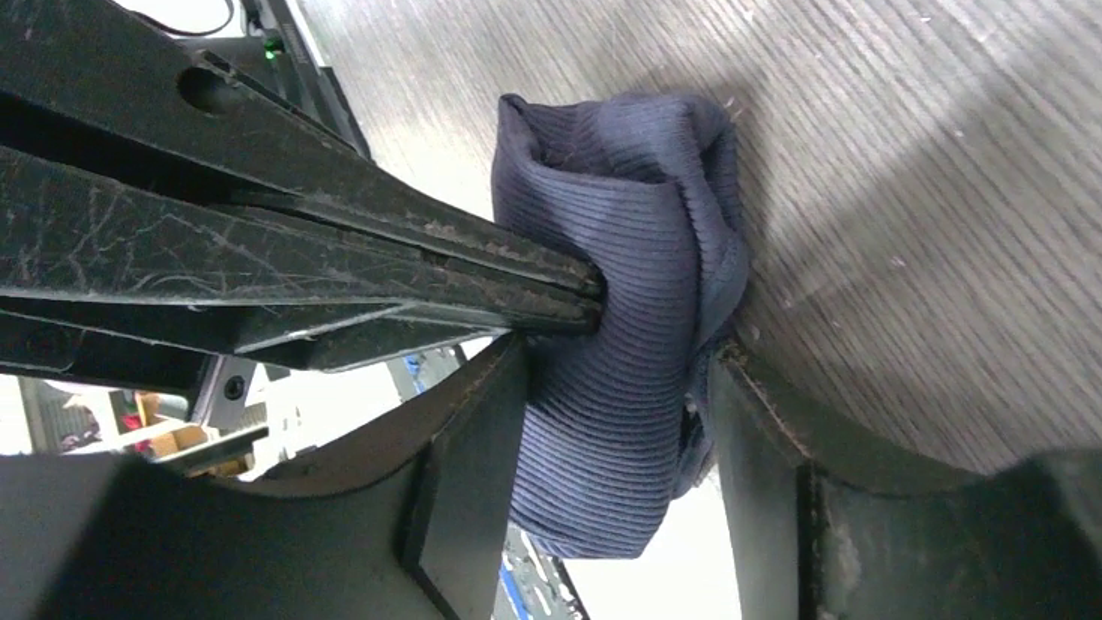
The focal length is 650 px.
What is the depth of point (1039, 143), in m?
0.089
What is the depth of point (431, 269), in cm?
12.1
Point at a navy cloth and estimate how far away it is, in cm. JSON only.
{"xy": [616, 168], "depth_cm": 13.8}
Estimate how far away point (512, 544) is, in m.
0.300
